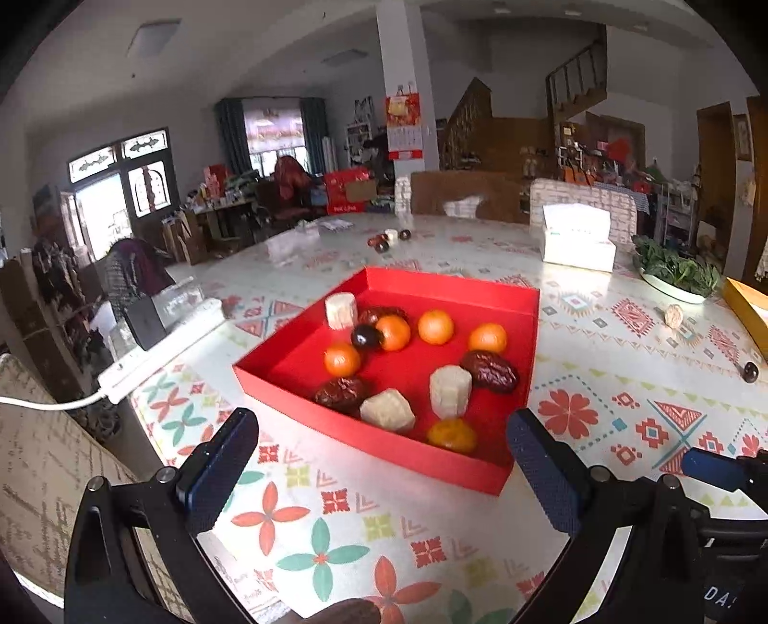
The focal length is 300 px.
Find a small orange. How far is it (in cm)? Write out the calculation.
Pixel: (396, 330)
Edge pixels: (388, 315), (399, 349)
Span in the image = √((399 - 388)² + (349 - 315)²) = 36 px
Physical span ≈ 3.4 cm
Distance = focal length · physical span / span in the image = 300 · 3.4 / 36 = 28.3 cm
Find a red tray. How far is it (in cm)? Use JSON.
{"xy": [283, 371], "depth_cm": 27.2}
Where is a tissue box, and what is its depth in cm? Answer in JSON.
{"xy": [582, 252], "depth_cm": 41.3}
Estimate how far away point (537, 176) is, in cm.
276.4
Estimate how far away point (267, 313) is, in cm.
39.1
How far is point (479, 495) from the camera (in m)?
0.153
